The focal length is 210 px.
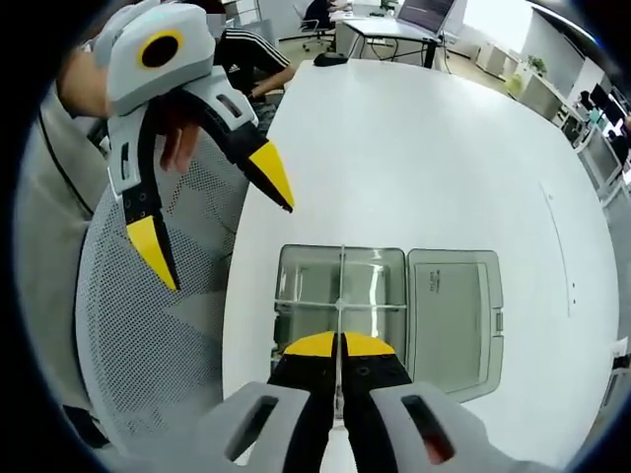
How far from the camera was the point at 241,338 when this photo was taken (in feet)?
0.670

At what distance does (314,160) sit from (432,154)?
0.192 meters

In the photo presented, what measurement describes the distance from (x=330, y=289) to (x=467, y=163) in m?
0.307

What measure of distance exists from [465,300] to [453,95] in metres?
0.521

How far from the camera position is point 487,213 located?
0.813 ft

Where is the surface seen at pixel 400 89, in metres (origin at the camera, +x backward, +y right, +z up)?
(-0.379, 0.166, 0.357)

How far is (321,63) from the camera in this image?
17.17 inches

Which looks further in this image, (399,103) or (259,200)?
(399,103)

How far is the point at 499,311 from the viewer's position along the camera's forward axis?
16.2 cm

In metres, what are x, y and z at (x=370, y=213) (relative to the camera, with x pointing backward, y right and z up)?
(-0.255, 0.049, 0.032)

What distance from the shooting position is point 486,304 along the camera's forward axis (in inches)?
7.03

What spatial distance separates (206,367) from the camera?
19.7 centimetres

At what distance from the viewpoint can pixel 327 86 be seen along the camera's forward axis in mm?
387

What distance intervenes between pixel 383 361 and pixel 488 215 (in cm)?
28.9

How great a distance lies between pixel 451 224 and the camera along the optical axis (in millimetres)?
244

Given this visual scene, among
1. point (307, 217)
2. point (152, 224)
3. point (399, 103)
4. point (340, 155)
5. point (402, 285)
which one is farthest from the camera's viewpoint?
point (399, 103)

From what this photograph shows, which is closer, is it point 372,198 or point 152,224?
point 152,224

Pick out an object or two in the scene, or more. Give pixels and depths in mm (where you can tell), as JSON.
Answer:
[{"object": "white table", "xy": [414, 149], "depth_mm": 296}, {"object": "divider", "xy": [340, 282], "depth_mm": 222}, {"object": "clear compartment box", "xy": [296, 269]}, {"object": "mesh chair", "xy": [138, 326]}]
